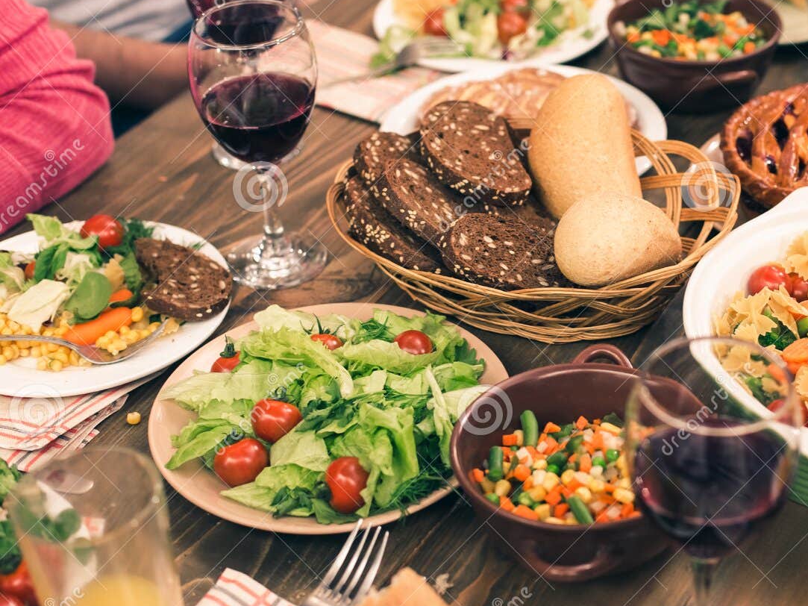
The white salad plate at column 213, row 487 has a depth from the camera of 114.4 cm.
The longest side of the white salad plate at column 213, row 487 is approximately 24.8 cm.
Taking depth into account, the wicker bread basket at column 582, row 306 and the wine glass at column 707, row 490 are 33.7 cm apart.
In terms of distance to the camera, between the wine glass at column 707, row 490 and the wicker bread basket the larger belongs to the wicker bread basket.
